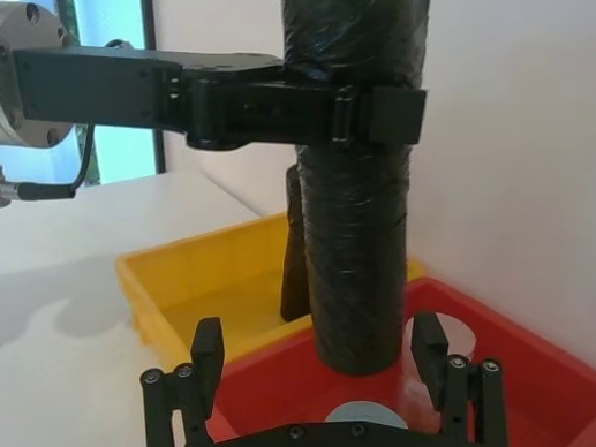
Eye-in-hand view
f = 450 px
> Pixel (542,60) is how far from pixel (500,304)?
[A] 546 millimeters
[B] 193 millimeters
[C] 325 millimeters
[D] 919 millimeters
B
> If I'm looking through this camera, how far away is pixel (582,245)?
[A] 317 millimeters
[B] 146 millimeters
A
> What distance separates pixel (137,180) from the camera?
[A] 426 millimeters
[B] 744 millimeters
B
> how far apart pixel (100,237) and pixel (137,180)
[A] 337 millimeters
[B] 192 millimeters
B
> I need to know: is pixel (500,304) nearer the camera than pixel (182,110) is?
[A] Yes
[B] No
B
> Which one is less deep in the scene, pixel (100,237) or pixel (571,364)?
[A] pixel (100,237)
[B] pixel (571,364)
B
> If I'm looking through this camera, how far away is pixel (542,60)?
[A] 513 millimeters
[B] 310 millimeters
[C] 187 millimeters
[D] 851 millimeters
B
